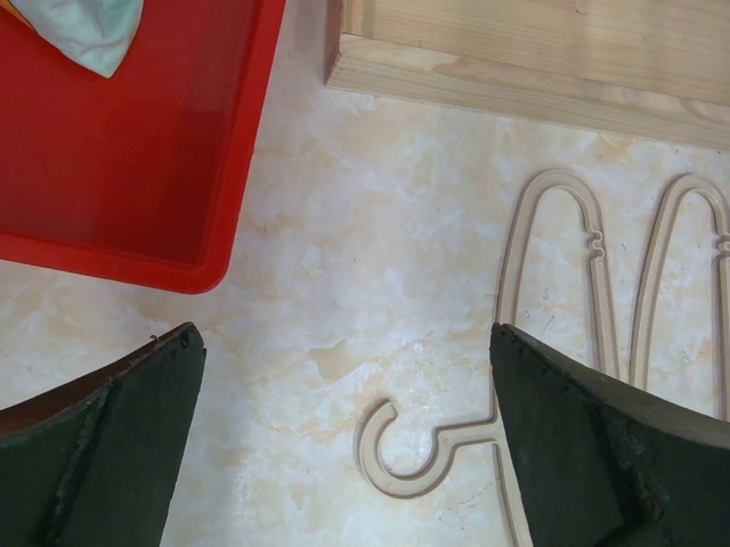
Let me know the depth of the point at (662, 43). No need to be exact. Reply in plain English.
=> Measured from the camera, the point at (662, 43) is 0.46 meters away.
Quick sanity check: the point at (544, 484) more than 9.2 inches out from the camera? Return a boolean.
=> False
